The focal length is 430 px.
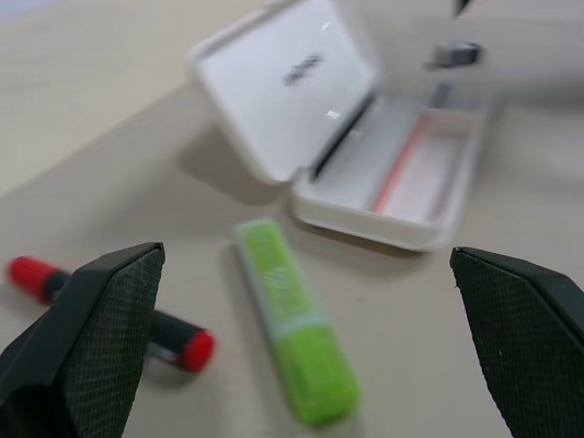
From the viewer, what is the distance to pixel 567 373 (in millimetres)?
64

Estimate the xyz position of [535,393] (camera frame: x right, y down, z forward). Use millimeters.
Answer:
(40, 29, 71)

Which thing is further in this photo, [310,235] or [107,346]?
[310,235]

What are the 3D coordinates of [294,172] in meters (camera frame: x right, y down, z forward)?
(0.001, -0.027, 0.256)

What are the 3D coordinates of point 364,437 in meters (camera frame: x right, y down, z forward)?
(0.025, 0.077, 0.149)

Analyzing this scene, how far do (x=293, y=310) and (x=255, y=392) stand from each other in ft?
0.128

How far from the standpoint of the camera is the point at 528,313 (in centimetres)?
7.3

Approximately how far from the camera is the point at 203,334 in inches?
7.02

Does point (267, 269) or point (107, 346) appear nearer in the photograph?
point (107, 346)

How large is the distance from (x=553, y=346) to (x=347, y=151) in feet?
0.755

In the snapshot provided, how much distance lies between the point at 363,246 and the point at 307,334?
67 mm

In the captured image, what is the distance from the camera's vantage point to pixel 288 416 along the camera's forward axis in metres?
0.158

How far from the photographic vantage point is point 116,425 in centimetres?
7.1

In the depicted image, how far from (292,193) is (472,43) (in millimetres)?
281

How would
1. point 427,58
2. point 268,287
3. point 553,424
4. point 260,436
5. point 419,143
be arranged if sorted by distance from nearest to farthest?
point 553,424 < point 260,436 < point 268,287 < point 419,143 < point 427,58

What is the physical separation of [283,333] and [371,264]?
61mm

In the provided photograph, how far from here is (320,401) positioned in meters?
0.155

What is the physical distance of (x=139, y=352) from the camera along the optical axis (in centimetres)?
8.5

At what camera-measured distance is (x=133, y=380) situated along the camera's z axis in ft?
0.263

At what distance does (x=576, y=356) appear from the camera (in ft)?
0.205

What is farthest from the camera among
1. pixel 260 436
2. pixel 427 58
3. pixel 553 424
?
pixel 427 58

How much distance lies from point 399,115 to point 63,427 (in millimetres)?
309

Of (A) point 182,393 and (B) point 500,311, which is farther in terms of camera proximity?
(A) point 182,393
